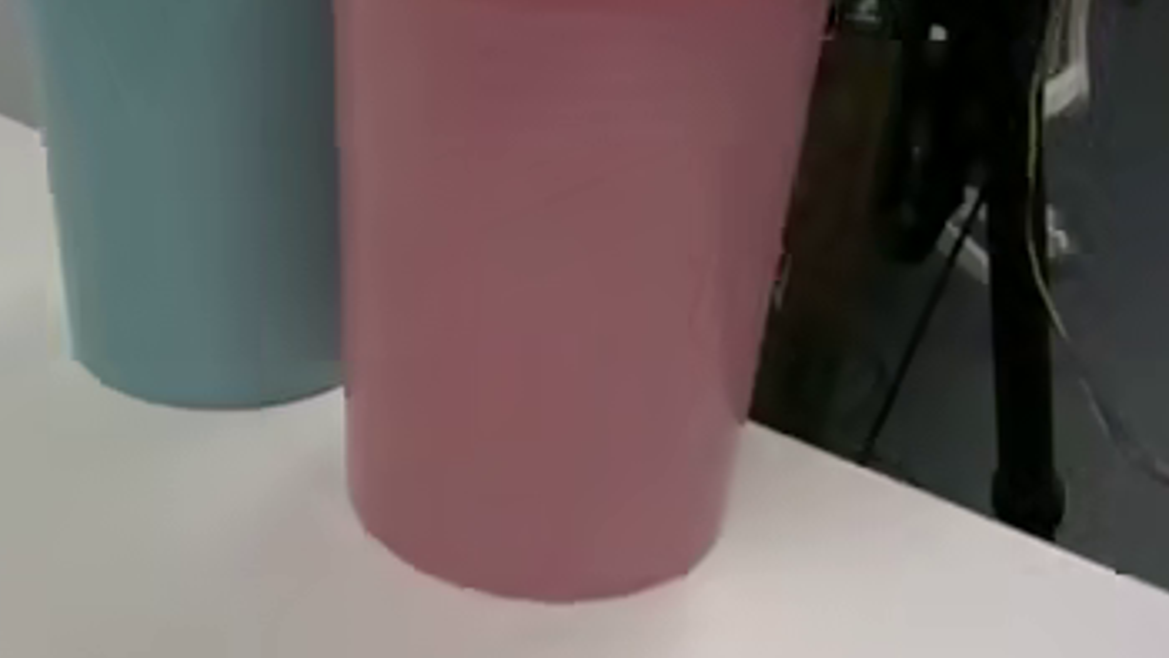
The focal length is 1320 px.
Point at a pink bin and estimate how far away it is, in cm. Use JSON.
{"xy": [569, 155], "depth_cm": 37.1}
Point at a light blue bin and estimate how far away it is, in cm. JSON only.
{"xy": [185, 51], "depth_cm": 47.7}
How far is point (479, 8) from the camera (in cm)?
35.4
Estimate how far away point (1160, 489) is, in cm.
200.0
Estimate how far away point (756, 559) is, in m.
0.481
